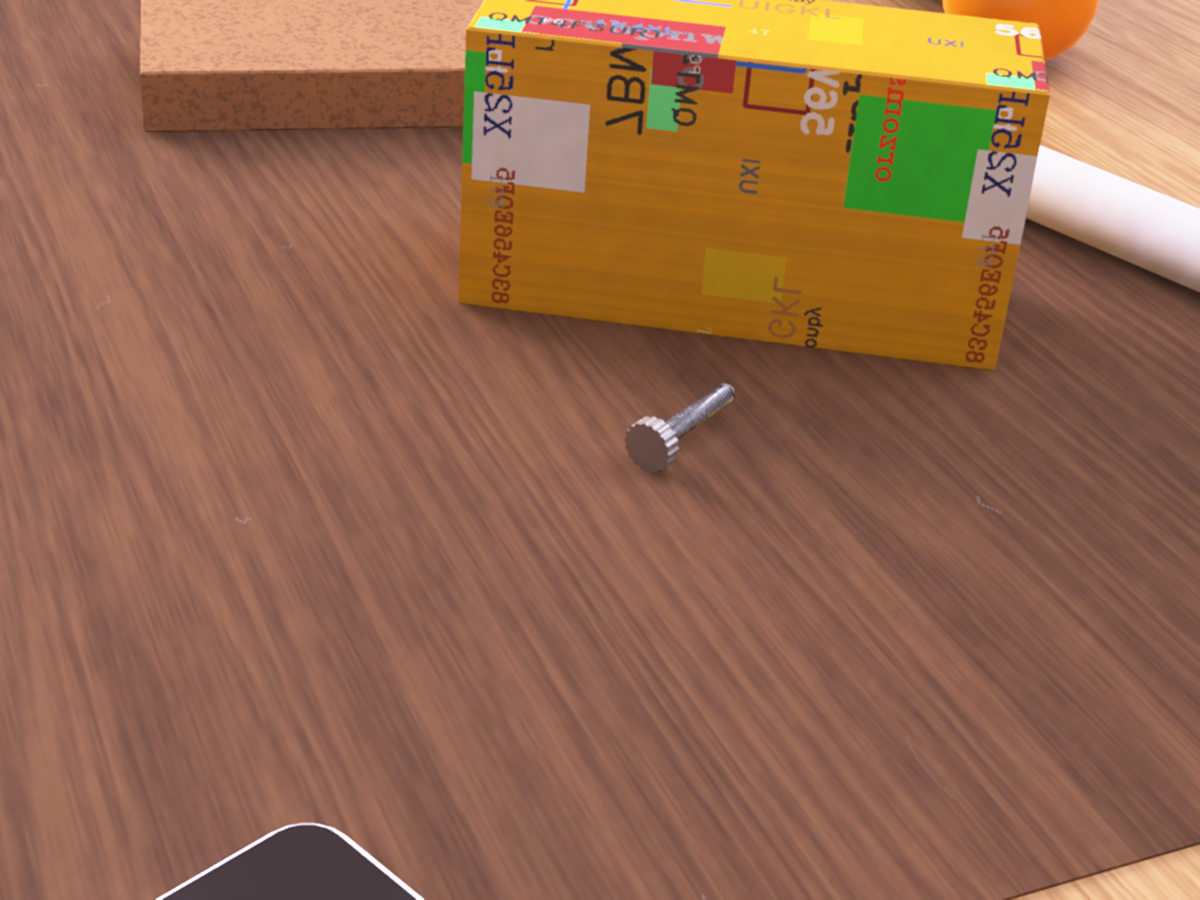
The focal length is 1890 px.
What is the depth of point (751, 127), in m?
0.537
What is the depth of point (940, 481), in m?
0.512
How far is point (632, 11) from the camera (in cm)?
55.5
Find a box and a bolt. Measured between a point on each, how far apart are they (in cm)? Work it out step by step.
Box: at (752, 170), depth ≈ 54.4 cm
Bolt: at (662, 438), depth ≈ 49.8 cm
Gap in the image plane ≈ 8.2 cm
Depth gap = 54.4 − 49.8 = 4.6 cm
Distance = √(gap in the image plane² + depth gap²) = √(8.2² + 4.6²) = 9.4 cm
